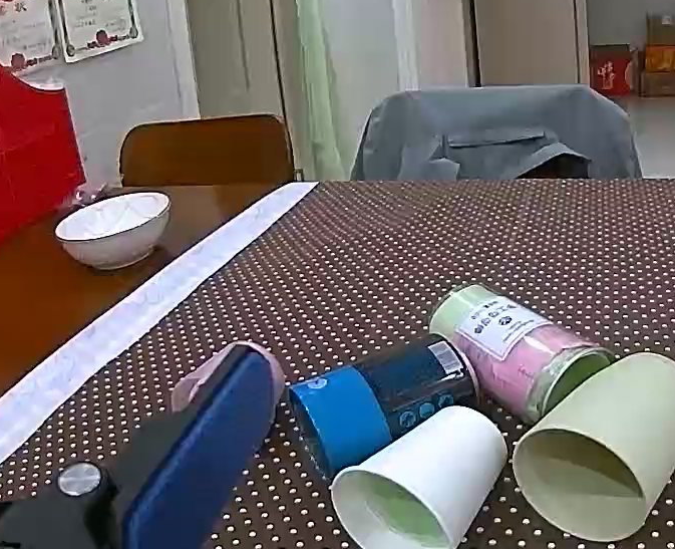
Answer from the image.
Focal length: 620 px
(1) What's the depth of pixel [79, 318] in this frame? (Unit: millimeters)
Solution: about 666 millimeters
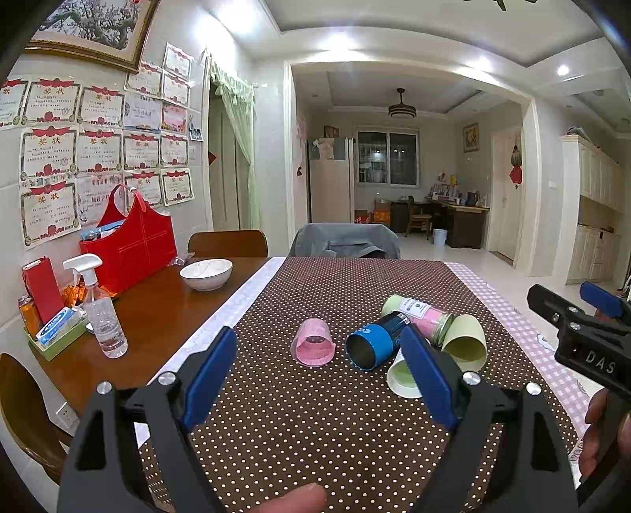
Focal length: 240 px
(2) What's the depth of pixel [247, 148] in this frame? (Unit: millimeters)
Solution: about 2135 millimeters
